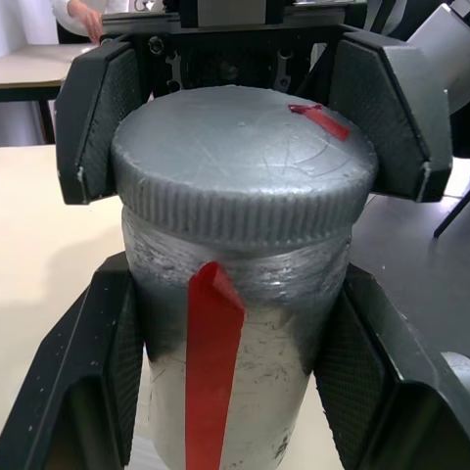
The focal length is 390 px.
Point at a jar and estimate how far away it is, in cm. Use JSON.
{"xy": [260, 410], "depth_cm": 7.9}
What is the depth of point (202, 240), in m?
0.059
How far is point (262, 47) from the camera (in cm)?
10.5
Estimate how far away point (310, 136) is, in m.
0.067
